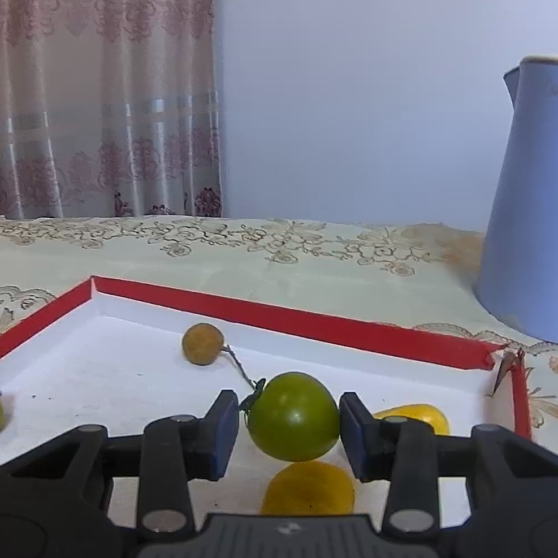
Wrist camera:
which direction does the red-rimmed white tray at (98, 356) need to be dragged to reach the small brown fruit at (202, 343), right or left?
Right.
Where is the small brown fruit at (202, 343) relative to the green lime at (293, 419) in the image, left or right?
Left.
If the gripper picked up the red-rimmed white tray at (98, 356), would it bring it closer to the camera or farther from the camera to place it at the green lime?
Closer.
The small brown fruit at (202, 343) narrower than 6 cm? Yes or no?
Yes.
Is the gripper opening of 4 cm too narrow to fit around the green lime? Yes or no?
No.
Looking at the small brown fruit at (202, 343), would the green lime have to come closer to the camera or go farther from it to end up there?
Farther.
